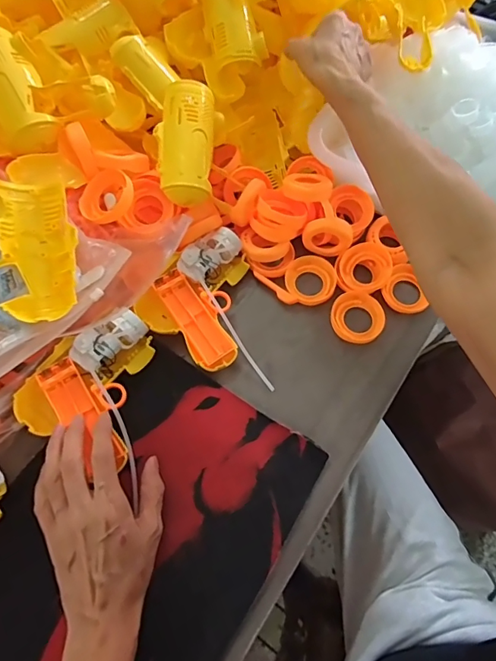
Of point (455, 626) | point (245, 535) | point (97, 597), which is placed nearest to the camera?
point (97, 597)

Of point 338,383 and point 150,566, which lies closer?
point 150,566

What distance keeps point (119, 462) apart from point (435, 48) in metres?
0.57

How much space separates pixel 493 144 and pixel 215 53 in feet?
1.15

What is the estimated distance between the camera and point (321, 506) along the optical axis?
41.1 centimetres

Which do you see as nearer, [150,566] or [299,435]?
[150,566]

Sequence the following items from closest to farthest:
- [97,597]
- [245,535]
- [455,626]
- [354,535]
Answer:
[97,597], [245,535], [455,626], [354,535]

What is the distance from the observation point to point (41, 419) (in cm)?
44.3

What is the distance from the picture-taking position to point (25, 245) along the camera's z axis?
420 mm

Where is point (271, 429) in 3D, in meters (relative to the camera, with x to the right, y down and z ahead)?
(0.024, 0.094, 0.436)

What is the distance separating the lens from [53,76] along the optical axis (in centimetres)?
47.4

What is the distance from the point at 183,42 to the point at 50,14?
177 millimetres

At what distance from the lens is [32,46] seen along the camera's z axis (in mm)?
463

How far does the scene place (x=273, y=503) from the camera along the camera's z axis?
1.352ft

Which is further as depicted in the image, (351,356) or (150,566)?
(351,356)

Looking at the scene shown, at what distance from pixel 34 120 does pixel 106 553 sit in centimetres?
40.6

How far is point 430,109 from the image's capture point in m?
0.49

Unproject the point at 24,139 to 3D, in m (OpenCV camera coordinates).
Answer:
(-0.225, -0.195, 0.452)

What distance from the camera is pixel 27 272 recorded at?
1.384ft

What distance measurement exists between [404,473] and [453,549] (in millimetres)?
94

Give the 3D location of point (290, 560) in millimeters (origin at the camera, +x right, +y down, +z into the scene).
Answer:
(39, 194, 394)

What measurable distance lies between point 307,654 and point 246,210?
0.51 metres

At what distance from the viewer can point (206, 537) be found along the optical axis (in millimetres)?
404
